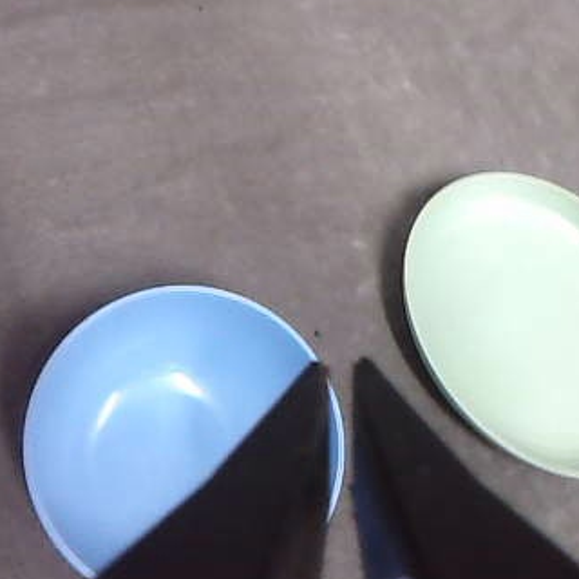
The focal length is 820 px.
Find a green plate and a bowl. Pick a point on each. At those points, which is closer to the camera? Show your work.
Green plate: at (543, 322), depth ≈ 52.5 cm
Bowl: at (167, 377), depth ≈ 40.5 cm
Comparison: 40.5 < 52.5
Closer: bowl
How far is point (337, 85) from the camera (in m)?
0.573
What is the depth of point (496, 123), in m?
0.618
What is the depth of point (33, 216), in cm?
43.3
